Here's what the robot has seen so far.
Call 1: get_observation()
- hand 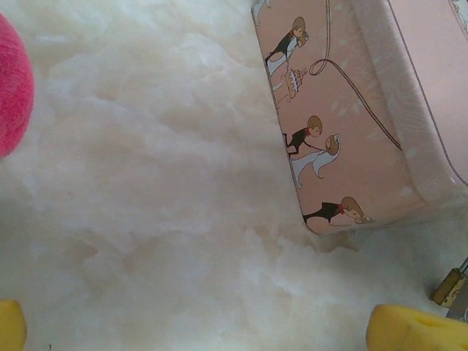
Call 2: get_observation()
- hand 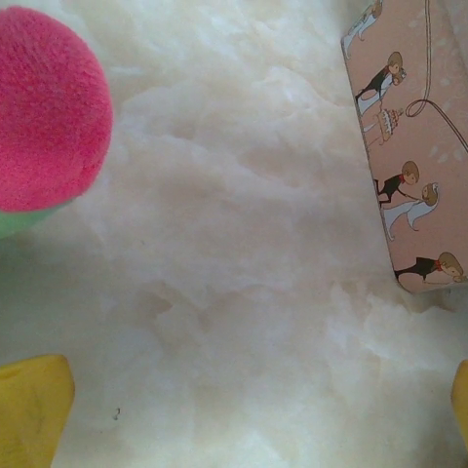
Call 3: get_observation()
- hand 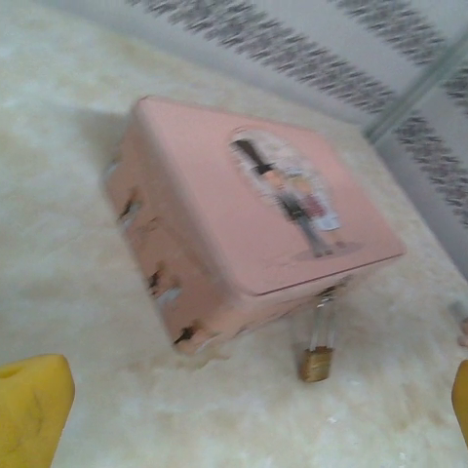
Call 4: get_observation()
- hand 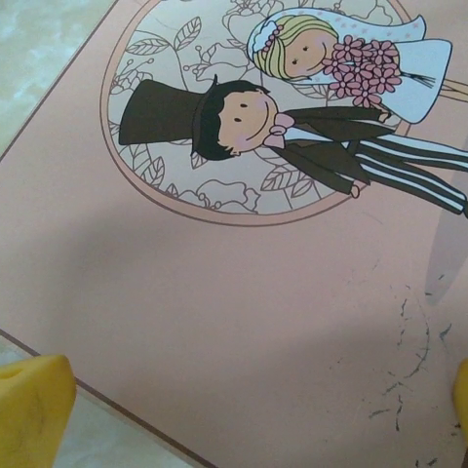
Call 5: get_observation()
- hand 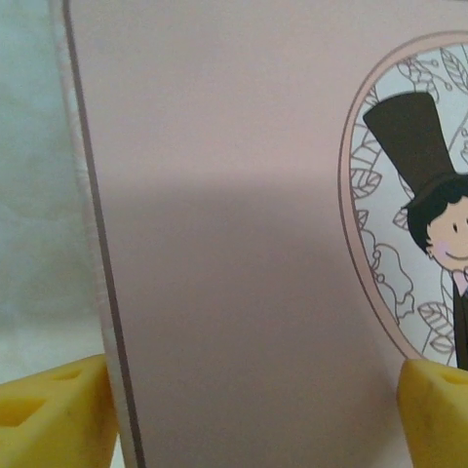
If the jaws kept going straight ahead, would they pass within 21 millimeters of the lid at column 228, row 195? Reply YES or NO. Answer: NO
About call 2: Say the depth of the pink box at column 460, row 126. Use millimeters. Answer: 171
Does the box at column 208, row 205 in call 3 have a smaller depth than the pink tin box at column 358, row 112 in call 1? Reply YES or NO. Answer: NO
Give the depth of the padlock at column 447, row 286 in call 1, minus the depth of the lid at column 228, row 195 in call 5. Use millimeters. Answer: 138
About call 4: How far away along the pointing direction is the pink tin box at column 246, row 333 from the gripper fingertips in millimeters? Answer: 18
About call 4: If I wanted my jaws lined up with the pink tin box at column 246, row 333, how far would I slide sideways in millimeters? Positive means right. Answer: -5
